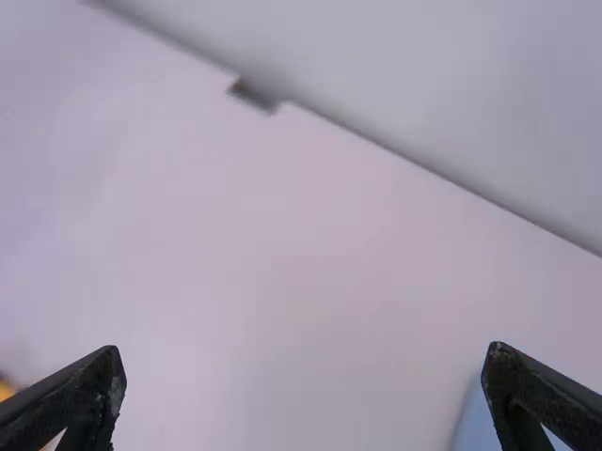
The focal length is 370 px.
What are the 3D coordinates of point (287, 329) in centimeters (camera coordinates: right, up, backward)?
(-1.4, -9.3, -34.5)

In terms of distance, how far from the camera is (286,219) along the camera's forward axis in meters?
0.383

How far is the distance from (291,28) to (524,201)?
330mm

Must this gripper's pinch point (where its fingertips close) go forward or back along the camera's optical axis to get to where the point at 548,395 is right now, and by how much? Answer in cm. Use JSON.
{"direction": "back", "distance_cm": 2.5}

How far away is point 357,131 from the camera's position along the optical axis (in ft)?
1.484

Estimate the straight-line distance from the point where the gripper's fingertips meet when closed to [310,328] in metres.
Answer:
0.259

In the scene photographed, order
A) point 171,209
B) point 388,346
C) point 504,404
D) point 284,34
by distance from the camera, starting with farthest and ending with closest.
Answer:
point 284,34 > point 171,209 > point 388,346 > point 504,404

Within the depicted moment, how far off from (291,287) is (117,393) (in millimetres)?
270

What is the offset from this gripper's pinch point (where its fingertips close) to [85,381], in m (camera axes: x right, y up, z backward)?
(-0.048, 0.002, 0.016)

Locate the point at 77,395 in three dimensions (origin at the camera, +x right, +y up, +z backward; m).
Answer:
(-0.047, -0.035, -0.076)

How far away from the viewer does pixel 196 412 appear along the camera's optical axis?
314 millimetres

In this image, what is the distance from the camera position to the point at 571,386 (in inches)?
2.67

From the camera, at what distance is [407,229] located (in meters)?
0.393

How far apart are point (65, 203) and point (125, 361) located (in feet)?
0.557

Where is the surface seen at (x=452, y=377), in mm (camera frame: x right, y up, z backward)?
(141, -139, -344)

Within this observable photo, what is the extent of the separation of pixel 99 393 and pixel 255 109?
386 mm

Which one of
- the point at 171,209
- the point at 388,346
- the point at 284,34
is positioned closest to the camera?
the point at 388,346

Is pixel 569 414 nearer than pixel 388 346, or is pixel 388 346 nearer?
pixel 569 414

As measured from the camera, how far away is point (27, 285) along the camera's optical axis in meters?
0.336

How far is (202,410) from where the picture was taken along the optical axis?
315mm

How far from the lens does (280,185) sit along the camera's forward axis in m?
0.396

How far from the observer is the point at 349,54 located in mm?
395

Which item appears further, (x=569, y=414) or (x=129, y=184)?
(x=129, y=184)

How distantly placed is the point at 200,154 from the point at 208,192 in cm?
4.6

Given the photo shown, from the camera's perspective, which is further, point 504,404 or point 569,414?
point 504,404

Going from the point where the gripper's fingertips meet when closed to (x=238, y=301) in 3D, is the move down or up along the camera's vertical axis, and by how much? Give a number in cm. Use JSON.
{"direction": "down", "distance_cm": 3.3}

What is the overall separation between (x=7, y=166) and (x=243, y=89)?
261mm
